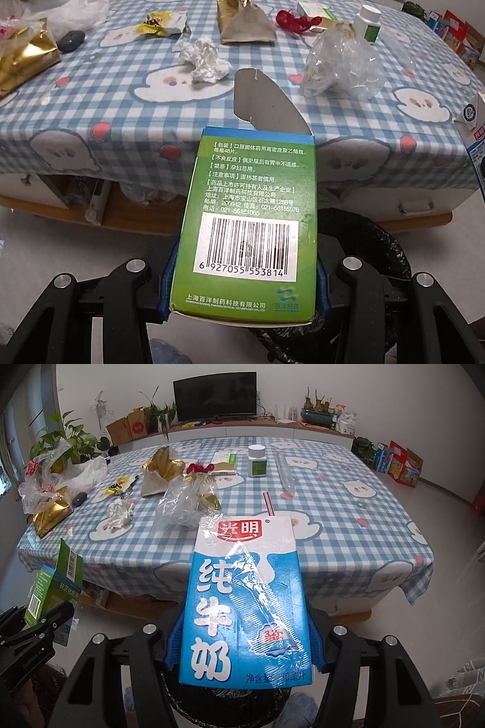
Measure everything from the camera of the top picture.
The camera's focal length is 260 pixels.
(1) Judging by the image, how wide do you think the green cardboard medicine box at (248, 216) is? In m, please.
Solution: About 0.045 m, judging by the image.
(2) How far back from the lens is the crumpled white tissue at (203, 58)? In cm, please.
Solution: Roughly 27.9 cm from the viewpoint.
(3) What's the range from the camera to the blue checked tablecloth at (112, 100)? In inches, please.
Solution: About 10.4 in from the camera.
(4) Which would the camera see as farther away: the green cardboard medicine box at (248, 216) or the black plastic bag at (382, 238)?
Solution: The black plastic bag, by depth.
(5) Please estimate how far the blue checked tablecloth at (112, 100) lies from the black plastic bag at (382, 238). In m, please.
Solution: Around 0.471 m, point to point.
